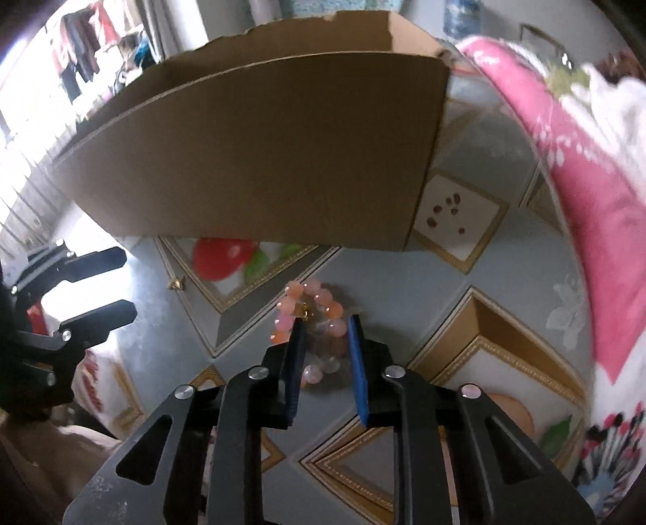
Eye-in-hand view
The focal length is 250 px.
Figure out whether pixel 292,261 or pixel 323,412 is nearer the camera.
Going with pixel 323,412.
closest to cam between the cardboard box seen at 263,153 and pixel 401,208?
The cardboard box seen at 263,153 is closest.
Please tell me the depth of pixel 348,448 as seen from the camera. Give it in mm. Roughly is fine.
I'd estimate 99 millimeters.
Is pixel 377,191 out past 58 millimeters from the camera? (yes/no)
Yes.
Estimate, in the real 3D scene, the distance from pixel 292,261 to pixel 401,208. Give it in mm. Roughly is fine.
Best guess: 74 millimeters.
What distance is pixel 273,192 from the camera at in mm? Roughly is fine.
Pixel 273,192 sits about 110 millimeters away.
In the actual world, the cardboard box seen at 263,153 is how far from pixel 377,191 in mm? Roughly is fine.
Estimated: 50 millimeters.
